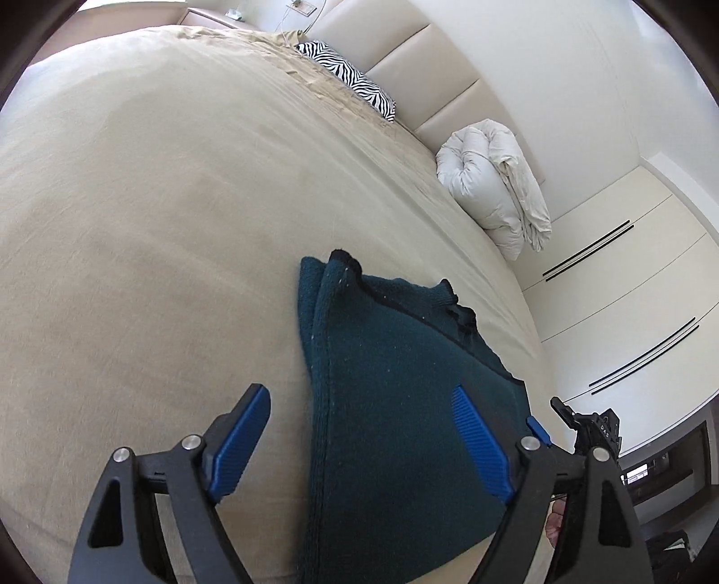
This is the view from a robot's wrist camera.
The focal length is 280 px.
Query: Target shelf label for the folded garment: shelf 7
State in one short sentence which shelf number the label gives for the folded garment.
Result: The label gives shelf 7 for the folded garment.
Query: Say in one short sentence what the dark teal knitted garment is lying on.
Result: The dark teal knitted garment is lying on the bed.
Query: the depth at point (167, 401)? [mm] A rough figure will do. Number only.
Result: 90
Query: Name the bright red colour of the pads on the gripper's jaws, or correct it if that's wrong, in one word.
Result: Blue
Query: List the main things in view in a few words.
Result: Bed, dark garment, patterned pillow, white duvet, cabinets, grippers
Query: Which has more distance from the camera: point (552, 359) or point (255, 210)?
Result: point (552, 359)
